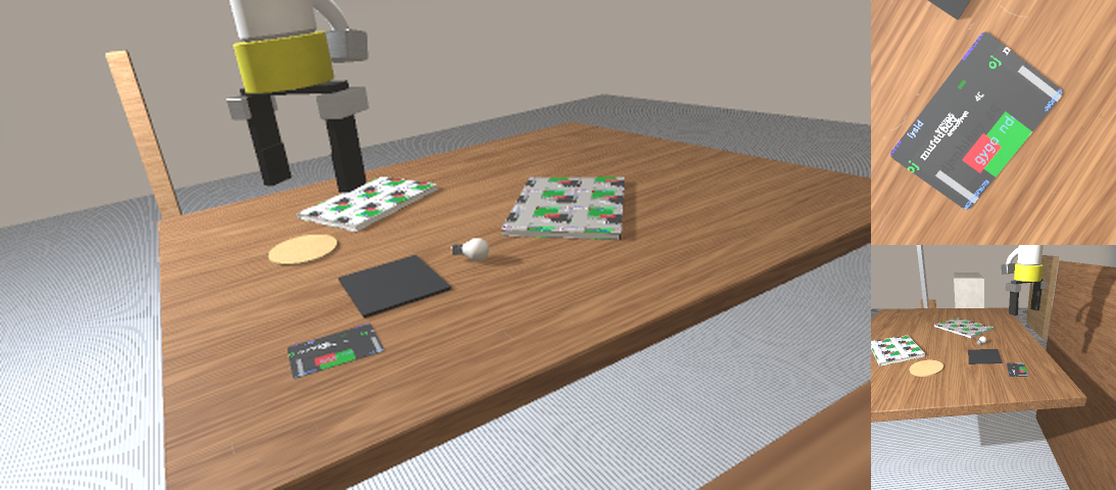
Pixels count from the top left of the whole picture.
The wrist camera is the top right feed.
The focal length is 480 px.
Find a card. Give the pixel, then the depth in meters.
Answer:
(976, 121), 0.261 meters

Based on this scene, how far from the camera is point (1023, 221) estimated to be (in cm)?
27.7

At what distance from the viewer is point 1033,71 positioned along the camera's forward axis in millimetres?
254

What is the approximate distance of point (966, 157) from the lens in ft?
0.88

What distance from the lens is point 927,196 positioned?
27.4 cm
